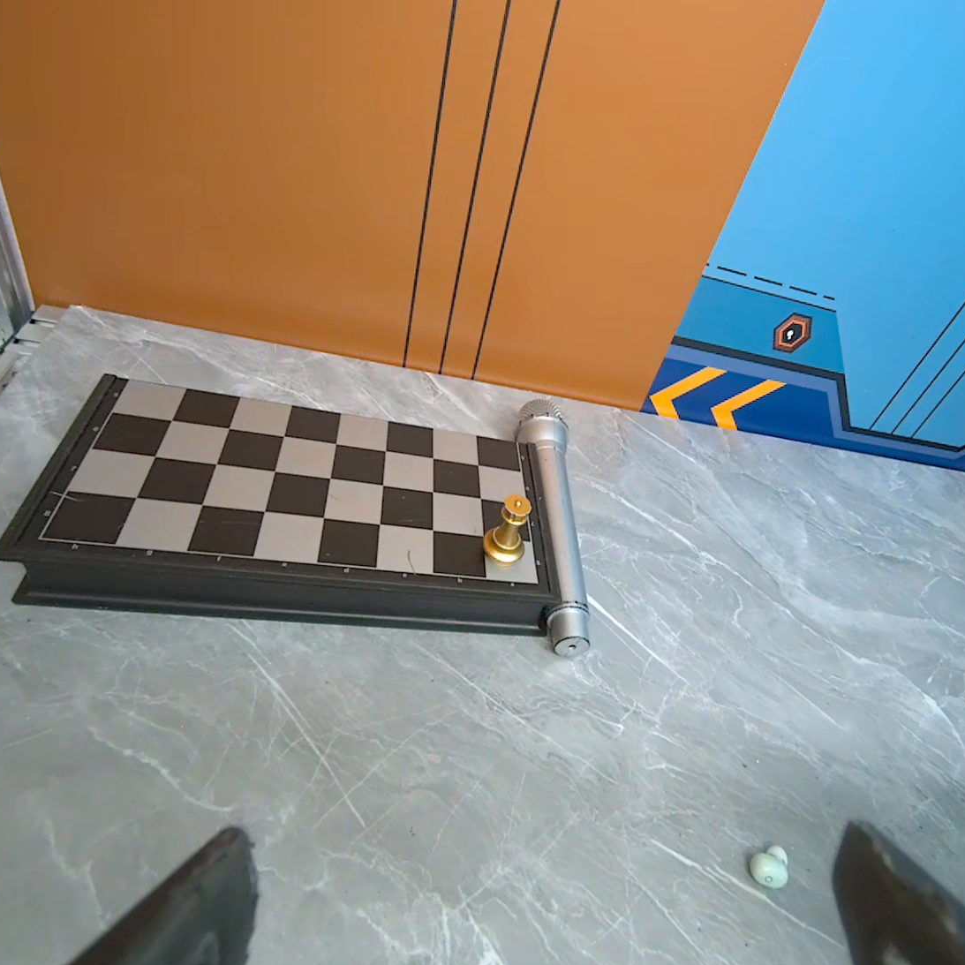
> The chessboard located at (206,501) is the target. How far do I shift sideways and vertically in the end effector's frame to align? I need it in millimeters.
208 millimeters left, 70 millimeters down.
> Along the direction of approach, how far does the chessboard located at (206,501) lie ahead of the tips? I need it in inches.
10.9 inches.
